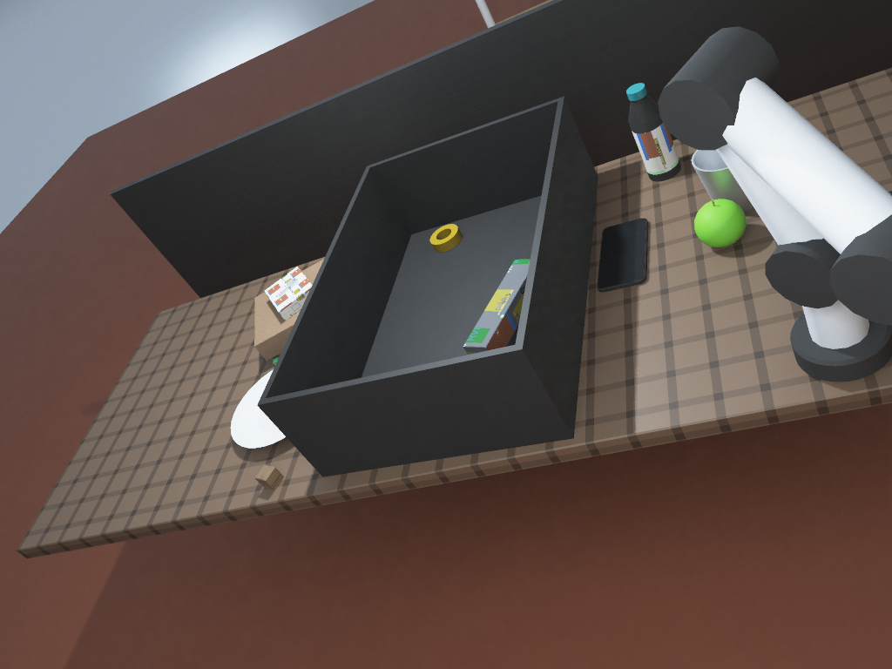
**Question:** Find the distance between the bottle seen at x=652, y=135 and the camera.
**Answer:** 1.28 m

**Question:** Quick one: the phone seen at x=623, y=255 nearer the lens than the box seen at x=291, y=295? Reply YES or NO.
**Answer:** YES

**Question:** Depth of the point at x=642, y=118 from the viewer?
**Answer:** 1.27 m

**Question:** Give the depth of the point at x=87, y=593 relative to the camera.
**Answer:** 2.27 m

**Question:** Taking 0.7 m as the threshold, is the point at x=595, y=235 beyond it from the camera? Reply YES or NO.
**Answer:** YES

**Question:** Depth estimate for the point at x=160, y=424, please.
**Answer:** 1.53 m

